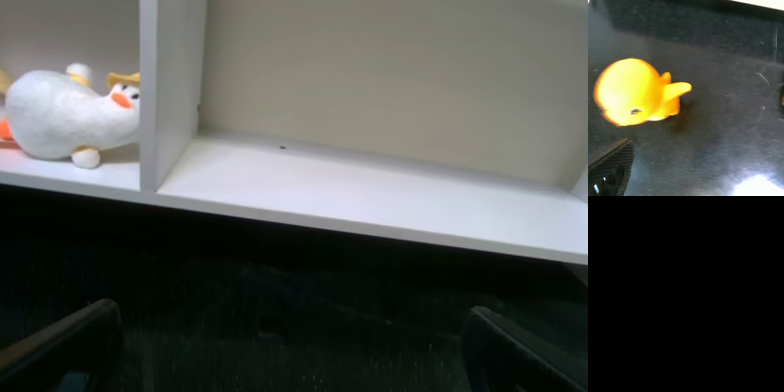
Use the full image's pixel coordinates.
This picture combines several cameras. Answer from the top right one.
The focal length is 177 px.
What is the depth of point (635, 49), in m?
0.333
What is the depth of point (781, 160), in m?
0.268
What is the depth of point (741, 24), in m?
0.337
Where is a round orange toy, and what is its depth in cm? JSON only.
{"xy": [637, 98], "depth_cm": 16.8}
